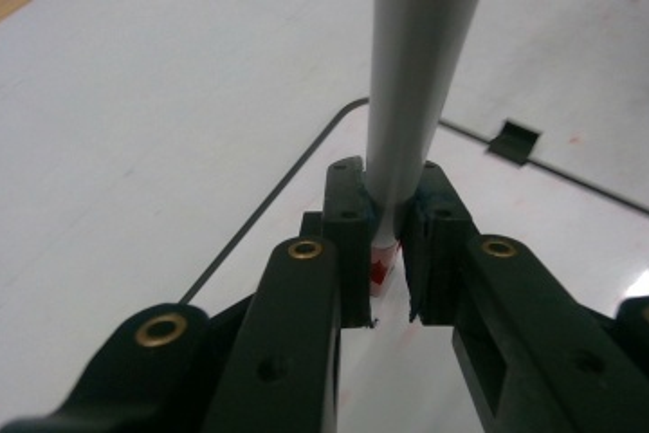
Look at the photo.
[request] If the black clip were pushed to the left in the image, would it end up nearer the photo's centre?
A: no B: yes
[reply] B
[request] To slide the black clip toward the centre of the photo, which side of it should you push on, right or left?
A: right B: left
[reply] A
